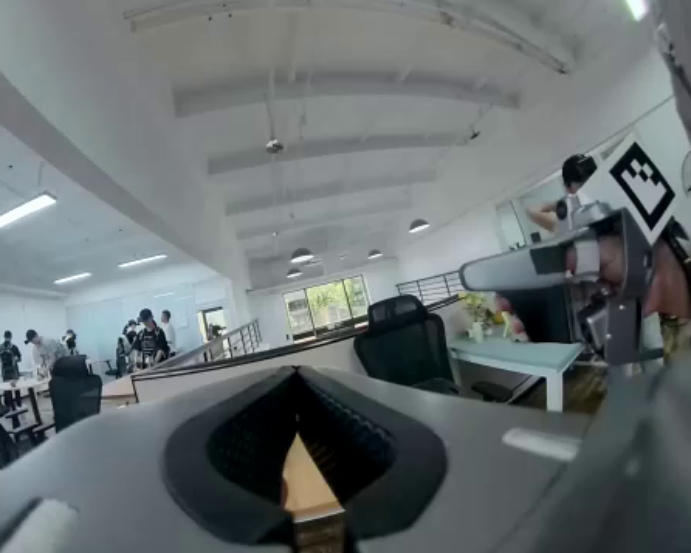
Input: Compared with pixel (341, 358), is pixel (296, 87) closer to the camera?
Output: no
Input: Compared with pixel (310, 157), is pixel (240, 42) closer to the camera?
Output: yes
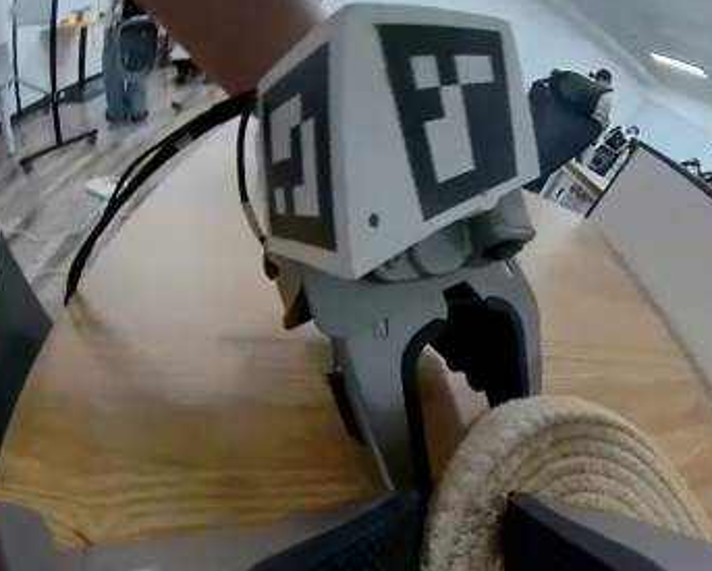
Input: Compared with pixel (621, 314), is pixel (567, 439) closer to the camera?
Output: yes
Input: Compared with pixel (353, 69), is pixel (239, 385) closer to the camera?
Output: no
